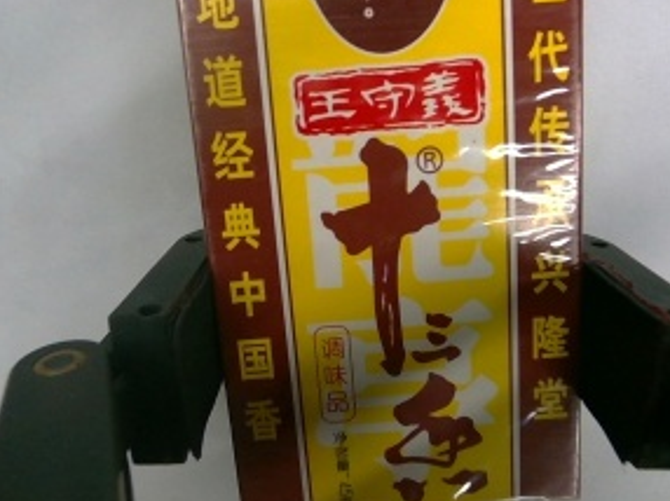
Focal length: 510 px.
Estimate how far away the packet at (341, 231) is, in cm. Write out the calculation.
True size ≈ 5.3 cm
Edge pixels: (207, 231), (577, 231)
Apparent size = 577 - 207 = 370 px
Depth = focal length × true size / apparent size = 510 × 5.3 / 370 = 7.3 cm
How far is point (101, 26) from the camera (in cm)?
10.0
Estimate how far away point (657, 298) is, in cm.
6.8
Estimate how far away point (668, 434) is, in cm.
6.7
